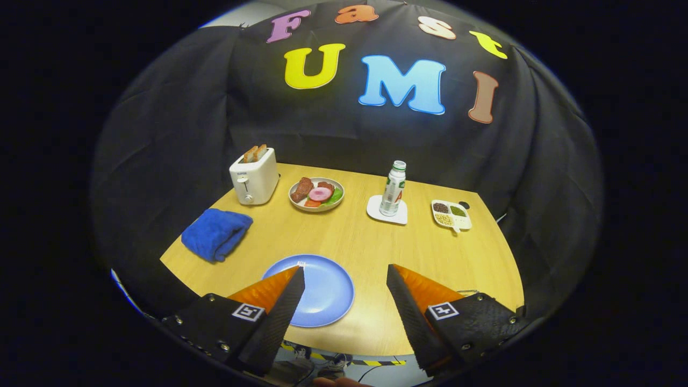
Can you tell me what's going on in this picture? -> An open two-jawed gripper faces a light wooden table set with a toaster, a plate of food, a bottle, a blue plate and a blue cloth, with colourful letters on a black backdrop behind.
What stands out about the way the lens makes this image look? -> Round fisheye view with dark edges
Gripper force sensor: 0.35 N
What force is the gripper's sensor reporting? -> The gripper's force sensor reports 0.35 N.
So how far away from us is the white coaster at <395, 217> in this picture in centimetres? -> 56 centimetres
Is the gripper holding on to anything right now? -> No, its jaws are open and empty.
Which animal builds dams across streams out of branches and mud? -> The beaver
